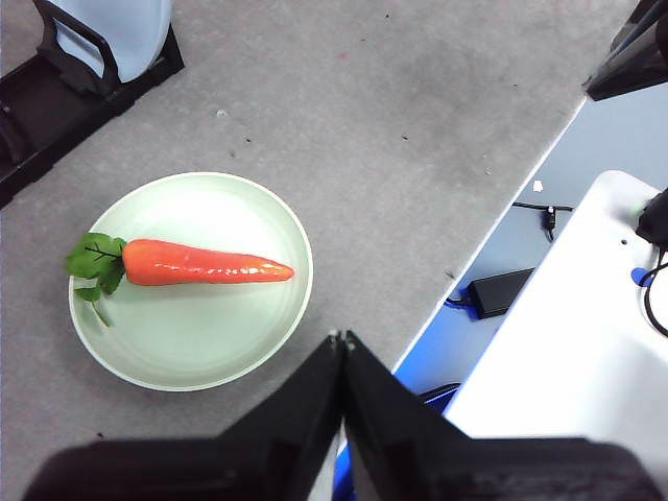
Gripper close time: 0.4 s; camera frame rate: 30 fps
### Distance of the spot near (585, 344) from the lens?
roughly 408 millimetres

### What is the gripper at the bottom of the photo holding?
The gripper is not holding anything.

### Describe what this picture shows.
A carrot with green leaves lies on a pale green plate on a grey surface, with a black rack and a light blue dish at the top left and a white surface to the right.

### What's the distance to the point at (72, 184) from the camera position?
roughly 468 millimetres

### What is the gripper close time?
The gripper close time is 0.4 s.

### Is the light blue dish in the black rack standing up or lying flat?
Standing up

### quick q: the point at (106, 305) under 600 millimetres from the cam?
yes

